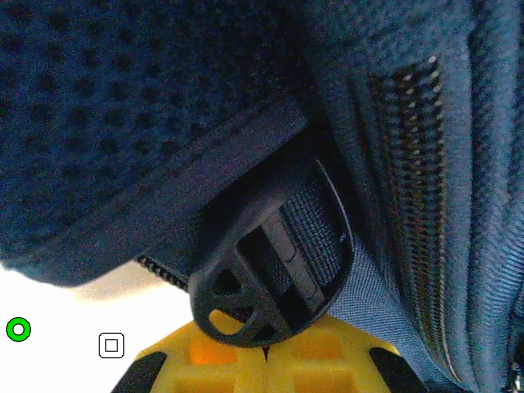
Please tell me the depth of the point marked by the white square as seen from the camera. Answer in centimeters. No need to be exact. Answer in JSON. {"answer_cm": 10}
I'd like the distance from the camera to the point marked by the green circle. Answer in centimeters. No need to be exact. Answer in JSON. {"answer_cm": 9}
